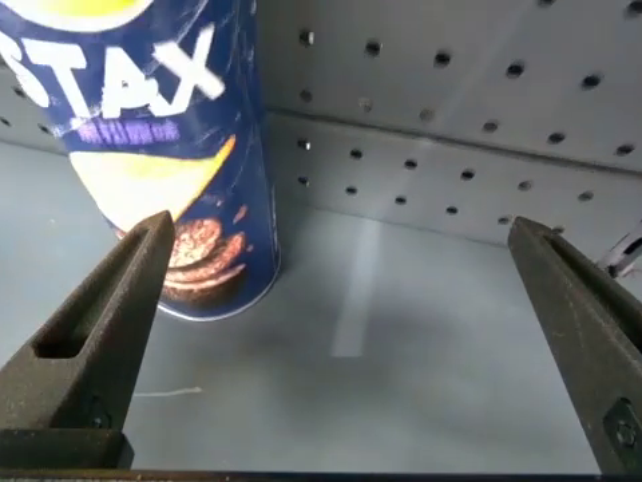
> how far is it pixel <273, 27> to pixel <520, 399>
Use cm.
Roughly 16.9 cm in a straight line.
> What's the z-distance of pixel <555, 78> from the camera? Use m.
0.143 m, roughly.
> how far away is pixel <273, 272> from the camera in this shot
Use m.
It's 0.195 m away.
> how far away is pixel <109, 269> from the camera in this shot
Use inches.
It's about 3.7 in away.
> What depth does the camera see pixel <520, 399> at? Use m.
Its depth is about 0.172 m.
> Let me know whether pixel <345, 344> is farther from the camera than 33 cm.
nope
